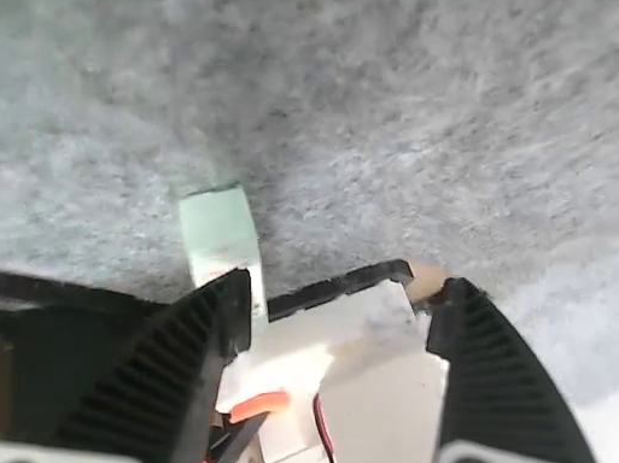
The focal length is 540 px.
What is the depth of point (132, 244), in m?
0.134
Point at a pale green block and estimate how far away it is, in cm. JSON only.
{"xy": [220, 236], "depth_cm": 12.6}
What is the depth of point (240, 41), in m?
0.096
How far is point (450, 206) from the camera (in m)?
0.160
